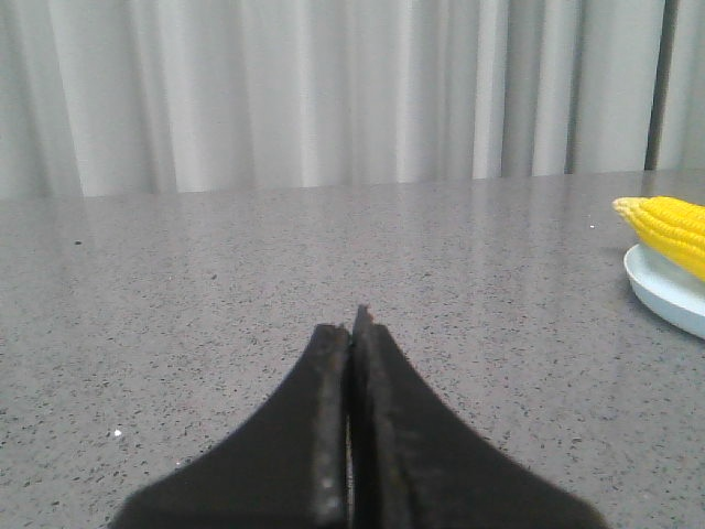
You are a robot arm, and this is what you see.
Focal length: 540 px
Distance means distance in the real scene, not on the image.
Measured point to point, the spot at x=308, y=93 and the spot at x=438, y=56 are 0.18 m apart.
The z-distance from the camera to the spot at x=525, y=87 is 0.75 m.
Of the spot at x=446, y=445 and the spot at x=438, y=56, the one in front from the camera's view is the spot at x=446, y=445.
